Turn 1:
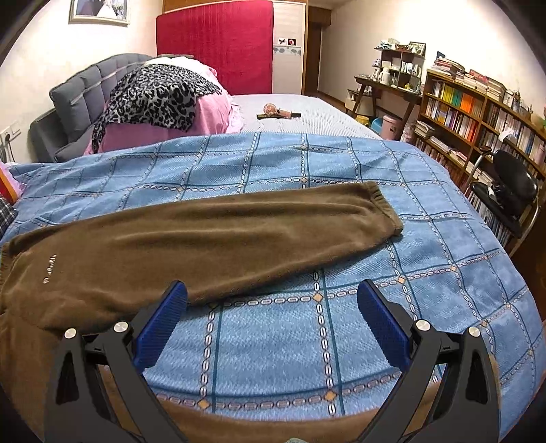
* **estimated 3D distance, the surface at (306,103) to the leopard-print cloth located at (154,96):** 154.8 cm
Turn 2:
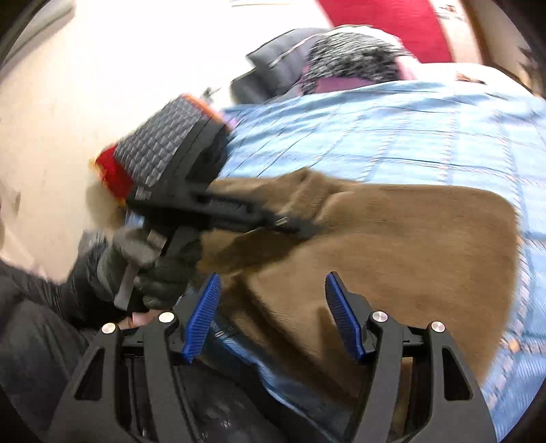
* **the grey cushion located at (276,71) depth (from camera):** 124.1 cm
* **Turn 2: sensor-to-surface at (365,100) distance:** 54.1 cm
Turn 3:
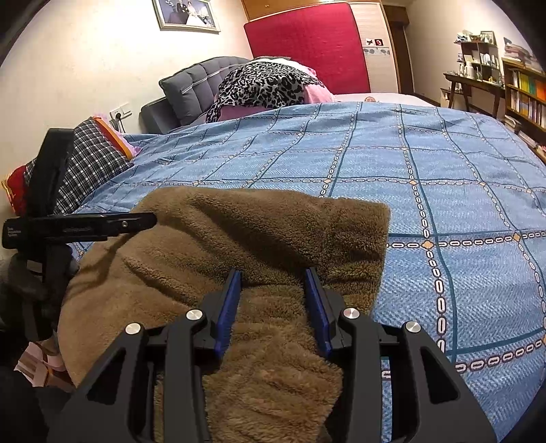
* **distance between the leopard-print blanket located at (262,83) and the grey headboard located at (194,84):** 72.4 cm
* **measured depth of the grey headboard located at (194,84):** 129.6 cm
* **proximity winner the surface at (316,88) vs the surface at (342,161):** The surface at (342,161)
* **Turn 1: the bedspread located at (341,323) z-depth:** 21.8 cm
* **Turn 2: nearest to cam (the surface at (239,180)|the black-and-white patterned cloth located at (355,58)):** The surface at (239,180)
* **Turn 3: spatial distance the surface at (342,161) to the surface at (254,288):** 29.6 cm
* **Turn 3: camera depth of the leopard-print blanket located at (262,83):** 95.3 cm
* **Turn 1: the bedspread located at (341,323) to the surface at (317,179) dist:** 29.8 cm
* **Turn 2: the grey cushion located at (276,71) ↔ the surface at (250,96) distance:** 28.1 cm
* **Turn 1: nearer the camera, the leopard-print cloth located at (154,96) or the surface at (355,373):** The surface at (355,373)
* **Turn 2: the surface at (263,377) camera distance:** 13.9 cm
